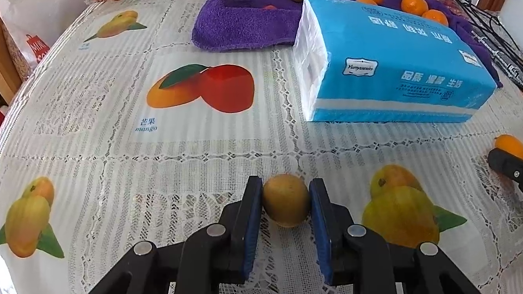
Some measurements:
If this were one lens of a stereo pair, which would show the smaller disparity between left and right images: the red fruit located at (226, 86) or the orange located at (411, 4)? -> The orange
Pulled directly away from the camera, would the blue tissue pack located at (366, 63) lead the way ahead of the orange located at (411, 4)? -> No
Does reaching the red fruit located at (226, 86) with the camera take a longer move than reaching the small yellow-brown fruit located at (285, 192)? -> Yes
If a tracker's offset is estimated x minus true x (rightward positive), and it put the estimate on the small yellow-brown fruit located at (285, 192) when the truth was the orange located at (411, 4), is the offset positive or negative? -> Negative
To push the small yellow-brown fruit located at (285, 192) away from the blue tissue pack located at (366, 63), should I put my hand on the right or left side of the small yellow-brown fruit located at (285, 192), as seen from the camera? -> Right
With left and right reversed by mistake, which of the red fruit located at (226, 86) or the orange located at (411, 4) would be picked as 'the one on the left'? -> The orange
